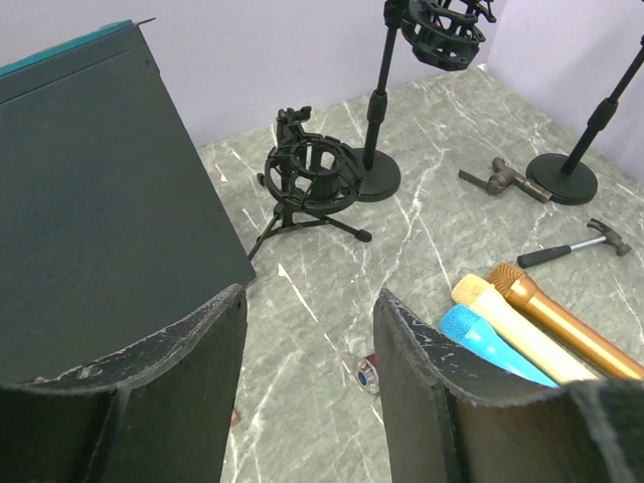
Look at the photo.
Input: Give the depth of point (594, 348) relative to the camera.
Output: 484 mm
Input: Give the depth of point (213, 259) relative to the camera.
Output: 471 mm
Input: Give the depth of point (638, 64) relative to the camera.
Output: 541 mm
